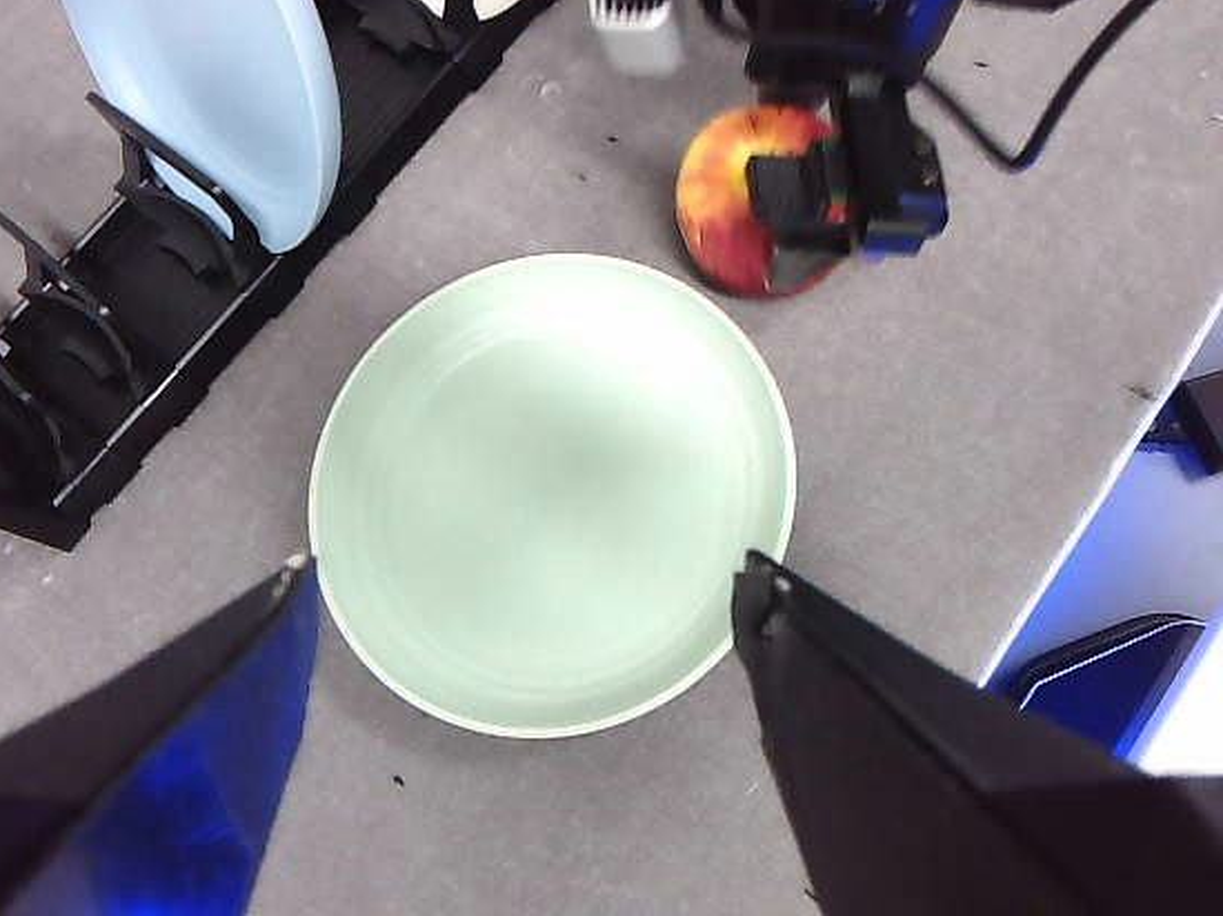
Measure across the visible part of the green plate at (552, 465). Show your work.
Actual span ≈ 20.3 cm
Edge pixels: (425, 710), (672, 278)
Span in pixels = √((672 - 425)² + (710 - 278)²) = 498 px
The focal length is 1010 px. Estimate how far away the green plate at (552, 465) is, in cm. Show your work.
Distance = focal length · actual span / span in pixels = 1010 · 20.3 / 498 = 41.2 cm
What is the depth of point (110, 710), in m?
0.091
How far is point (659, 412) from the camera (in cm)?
43.0
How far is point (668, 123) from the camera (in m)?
0.489
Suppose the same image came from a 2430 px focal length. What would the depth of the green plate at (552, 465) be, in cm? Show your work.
Distance = focal length · actual span / span in pixels = 2430 · 20.3 / 498 = 99.1 cm
